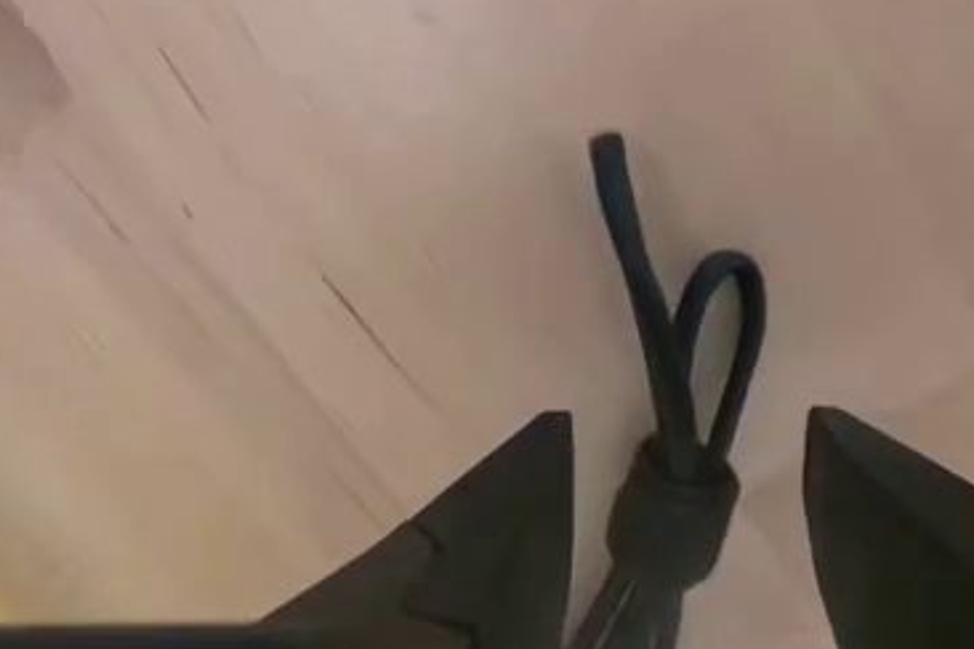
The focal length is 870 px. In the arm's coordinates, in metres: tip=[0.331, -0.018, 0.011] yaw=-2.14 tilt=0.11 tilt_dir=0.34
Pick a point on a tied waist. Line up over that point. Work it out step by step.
Tied waist: at (674, 517)
Spot straight below the gripper: (694, 389)
Gap right in the image ≈ -0.002 m
Gap up in the image ≈ -0.020 m
Image right, in the arm's axes = (cos(yaw), sin(yaw)) = (cos(-2.14), sin(-2.14)) = (-0.539, -0.842)
Image up, in the arm's axes = (-sin(yaw), cos(yaw)) = (0.842, -0.539)
Move = gap right × image right + gap up × image up = -0.002 × (-0.539, -0.842) + (-0.020) × (0.842, -0.539) = (-0.016, 0.012) m
Target = tip + move = (0.331, -0.018) + (-0.016, 0.012) = (0.315, -0.006) m
Length of the move = √((-0.016)² + 0.012²) = 0.02000 m
Lined up to begin with (within 0.02 m)? 0.02000 ≥ 0.02, so no
